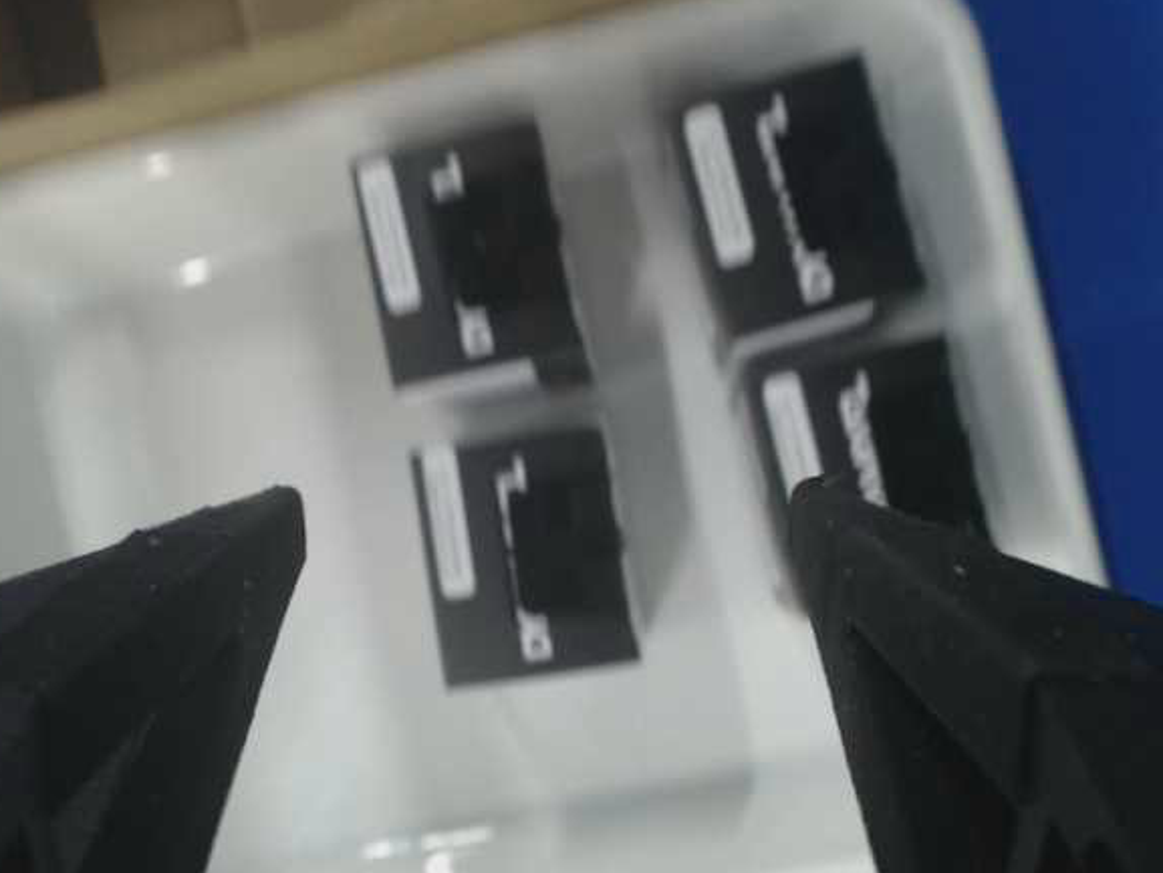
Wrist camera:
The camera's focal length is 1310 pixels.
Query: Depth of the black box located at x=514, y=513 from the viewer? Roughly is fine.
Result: Approximately 12 inches
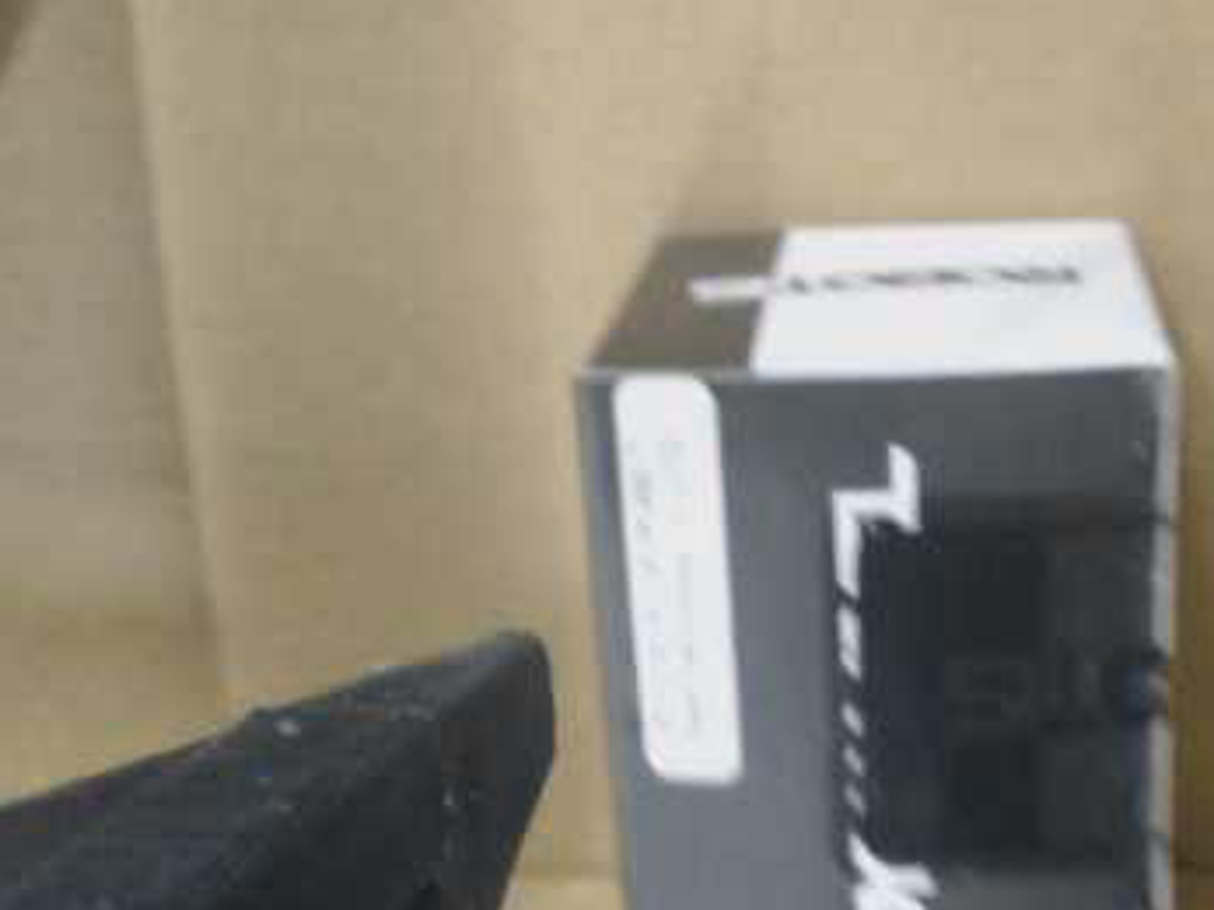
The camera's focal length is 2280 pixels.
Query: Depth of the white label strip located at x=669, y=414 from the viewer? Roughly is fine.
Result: Approximately 7 inches
